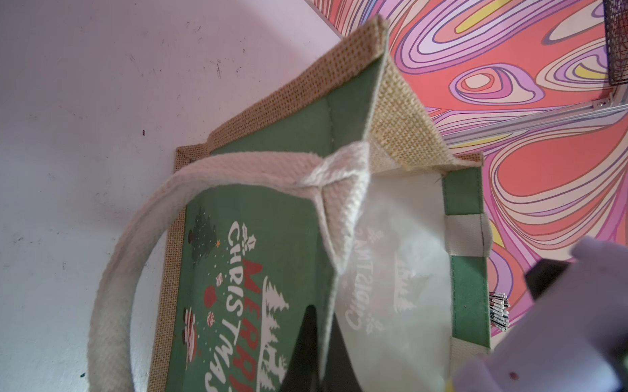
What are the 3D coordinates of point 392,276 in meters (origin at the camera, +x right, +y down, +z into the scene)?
(0.084, 0.080, 0.243)

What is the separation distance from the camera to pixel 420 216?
0.792 ft

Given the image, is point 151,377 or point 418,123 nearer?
point 418,123

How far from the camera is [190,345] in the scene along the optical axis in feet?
0.582

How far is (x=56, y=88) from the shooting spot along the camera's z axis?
0.187 metres

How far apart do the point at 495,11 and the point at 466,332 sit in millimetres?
573

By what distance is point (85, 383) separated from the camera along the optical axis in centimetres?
18.9

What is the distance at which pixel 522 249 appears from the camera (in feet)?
2.221

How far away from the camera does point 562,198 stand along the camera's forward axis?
62.7 centimetres

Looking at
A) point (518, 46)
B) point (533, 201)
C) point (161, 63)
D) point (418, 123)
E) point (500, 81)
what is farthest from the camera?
point (533, 201)

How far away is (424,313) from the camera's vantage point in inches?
9.41

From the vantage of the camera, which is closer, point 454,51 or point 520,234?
point 454,51

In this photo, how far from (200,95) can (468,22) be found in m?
0.562

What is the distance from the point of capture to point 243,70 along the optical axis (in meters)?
0.313

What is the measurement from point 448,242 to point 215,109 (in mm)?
306

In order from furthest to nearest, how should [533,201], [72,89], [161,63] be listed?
[533,201] → [161,63] → [72,89]

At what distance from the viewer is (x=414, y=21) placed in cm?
48.4

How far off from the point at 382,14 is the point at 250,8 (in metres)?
0.303

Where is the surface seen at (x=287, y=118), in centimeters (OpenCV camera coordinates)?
(-1.2, -3.2, 9.9)

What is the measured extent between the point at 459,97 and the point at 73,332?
870 mm

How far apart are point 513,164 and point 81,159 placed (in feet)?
3.272

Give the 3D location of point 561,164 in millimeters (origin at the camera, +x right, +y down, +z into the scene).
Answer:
(710, -85, 637)

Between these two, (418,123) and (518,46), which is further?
(518,46)
